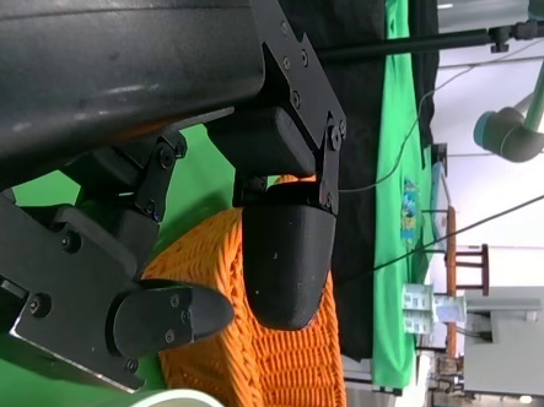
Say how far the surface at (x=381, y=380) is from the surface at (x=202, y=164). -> Just about 28.4 inches.
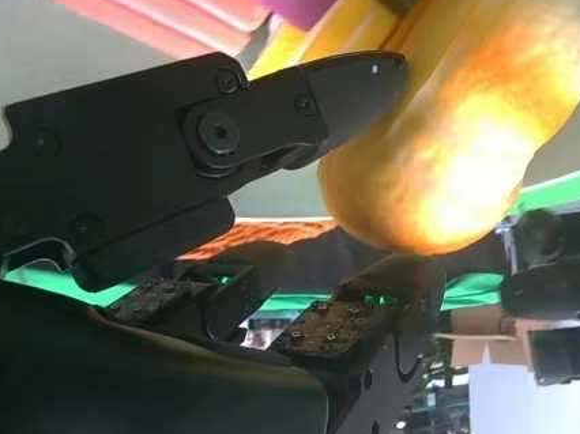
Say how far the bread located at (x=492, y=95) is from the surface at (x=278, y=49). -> Just about 2.8 inches.
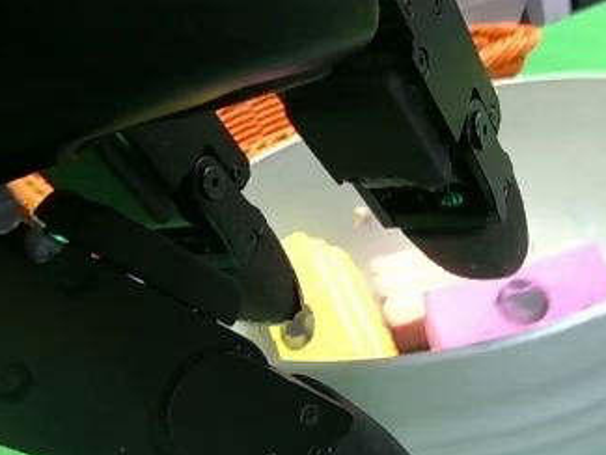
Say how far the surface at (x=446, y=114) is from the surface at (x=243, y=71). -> Just about 2.7 inches.
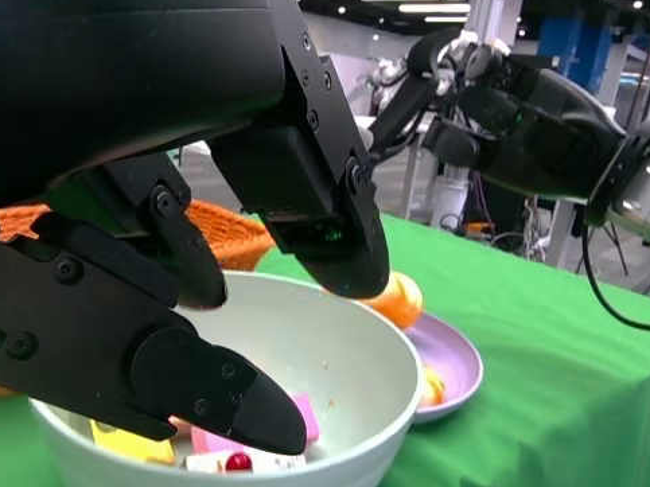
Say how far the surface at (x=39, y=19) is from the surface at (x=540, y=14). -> Just about 277.0 inches.
